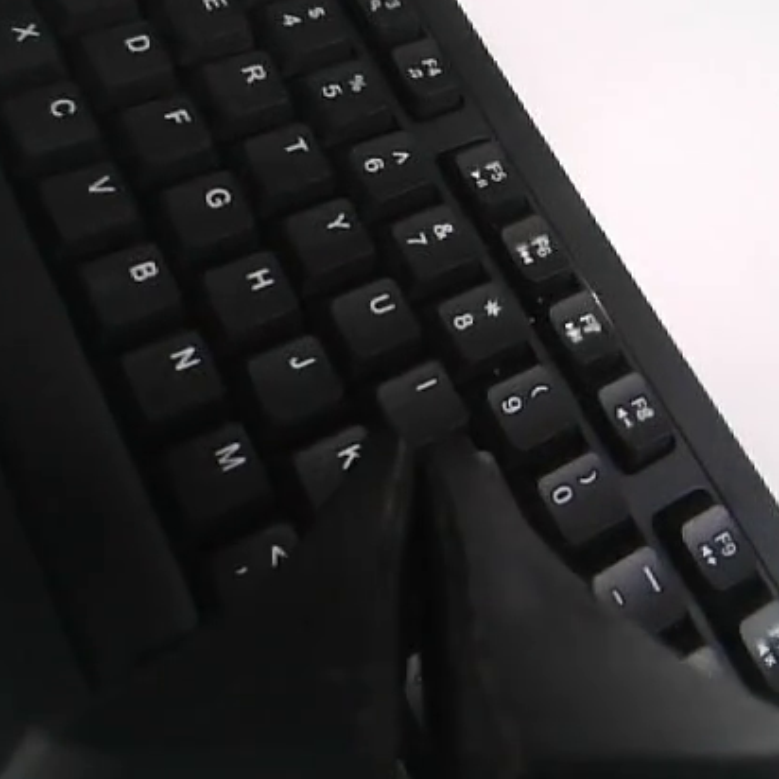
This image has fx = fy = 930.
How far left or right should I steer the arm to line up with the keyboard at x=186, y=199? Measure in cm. 4.3 cm to the left.
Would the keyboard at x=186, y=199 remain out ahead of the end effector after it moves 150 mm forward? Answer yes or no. No.
